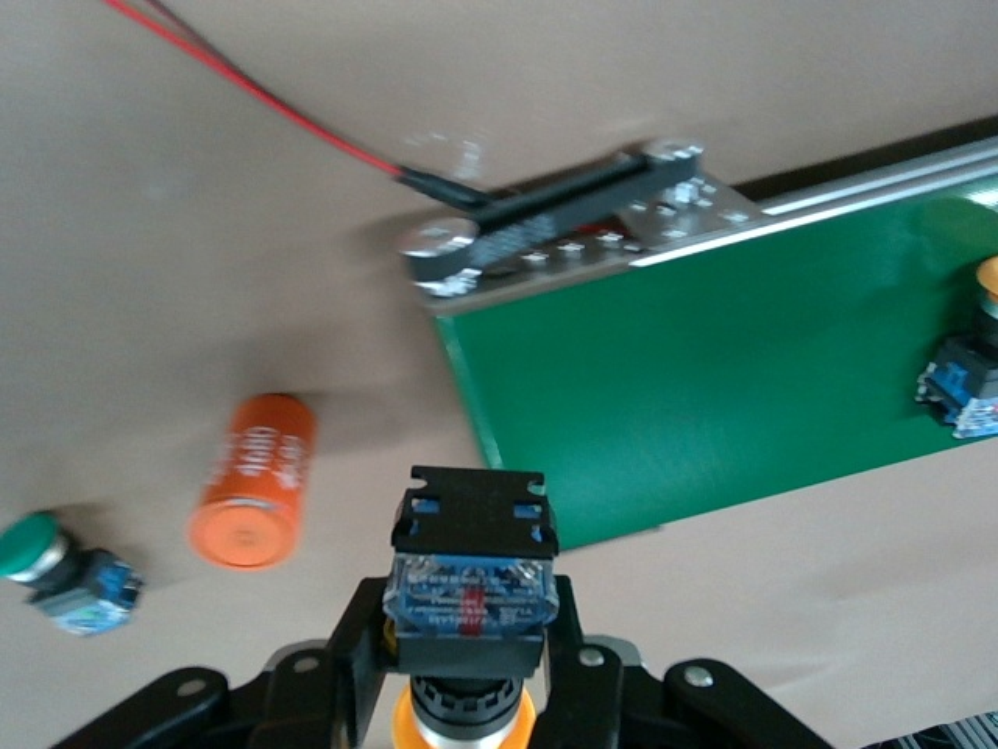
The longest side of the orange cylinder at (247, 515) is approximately 89 mm.
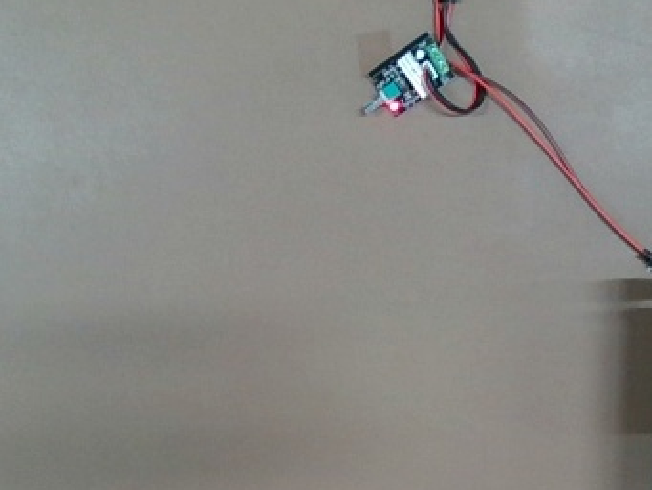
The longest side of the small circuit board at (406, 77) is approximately 65 mm.
